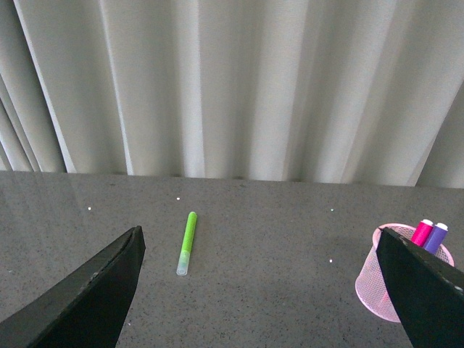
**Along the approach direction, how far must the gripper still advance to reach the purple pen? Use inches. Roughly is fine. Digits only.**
7

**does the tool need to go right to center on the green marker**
no

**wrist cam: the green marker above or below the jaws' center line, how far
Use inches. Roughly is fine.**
down: 10

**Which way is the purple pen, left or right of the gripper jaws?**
right

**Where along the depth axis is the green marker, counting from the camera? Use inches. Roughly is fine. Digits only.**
17

